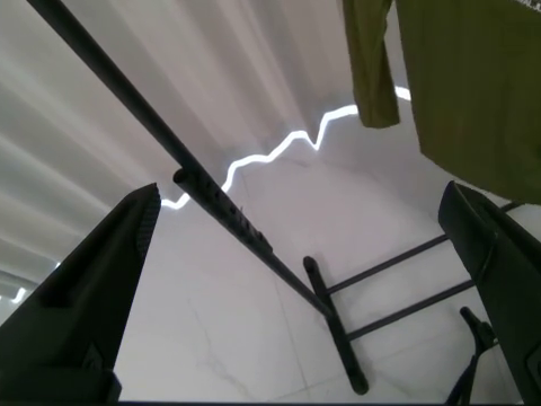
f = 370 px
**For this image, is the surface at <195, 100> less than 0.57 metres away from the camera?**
no

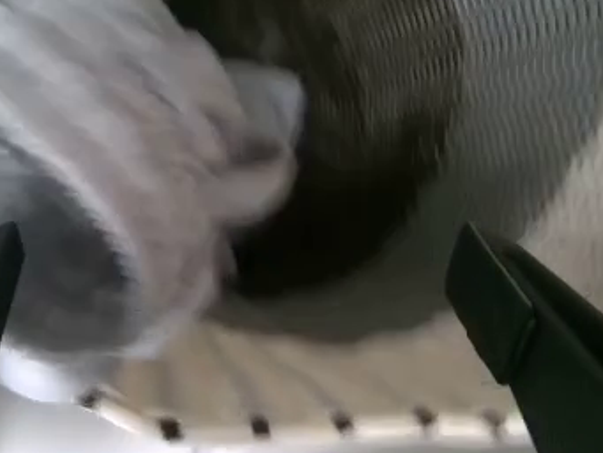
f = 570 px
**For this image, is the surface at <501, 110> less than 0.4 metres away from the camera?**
no

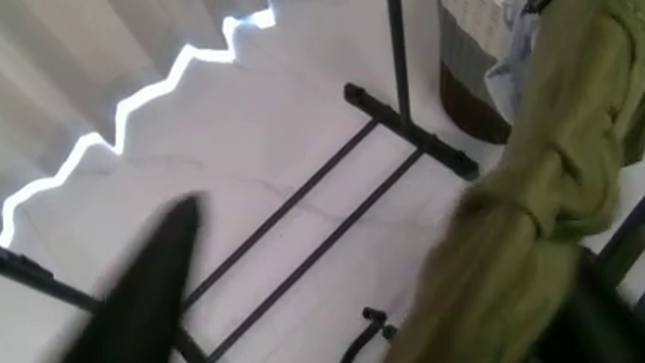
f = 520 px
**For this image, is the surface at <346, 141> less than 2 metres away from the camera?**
yes

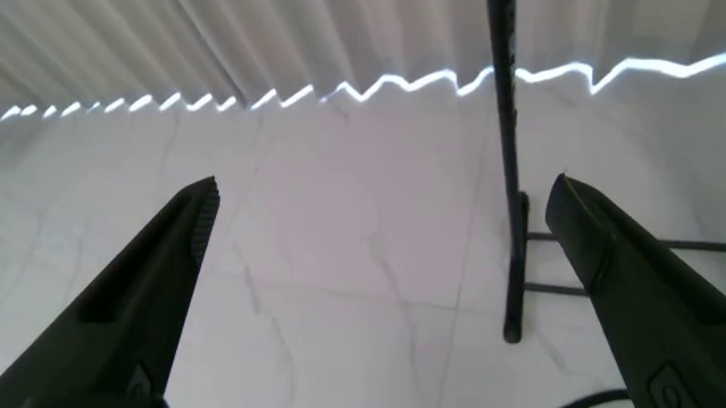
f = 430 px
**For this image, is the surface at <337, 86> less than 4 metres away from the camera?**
yes

